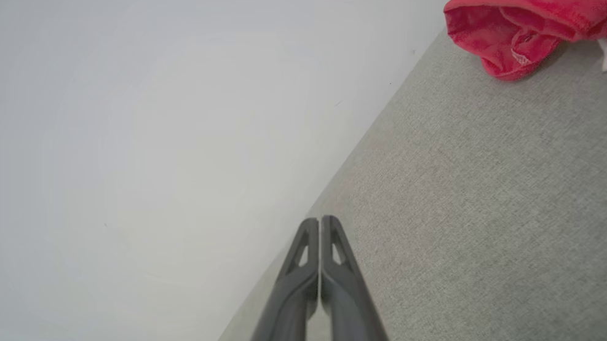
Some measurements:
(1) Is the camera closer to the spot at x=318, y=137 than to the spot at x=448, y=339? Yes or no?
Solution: No.
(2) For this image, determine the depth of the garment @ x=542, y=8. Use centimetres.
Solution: 16.0 centimeters.
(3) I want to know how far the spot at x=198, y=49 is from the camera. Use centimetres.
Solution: 50.4 centimeters.
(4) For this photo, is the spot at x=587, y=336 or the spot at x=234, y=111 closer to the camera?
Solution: The spot at x=587, y=336.
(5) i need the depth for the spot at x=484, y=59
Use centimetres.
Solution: 23.2 centimeters.
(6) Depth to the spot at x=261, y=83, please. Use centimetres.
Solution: 54.4 centimeters.
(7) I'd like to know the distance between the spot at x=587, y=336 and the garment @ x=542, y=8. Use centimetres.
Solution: 16.7 centimeters.
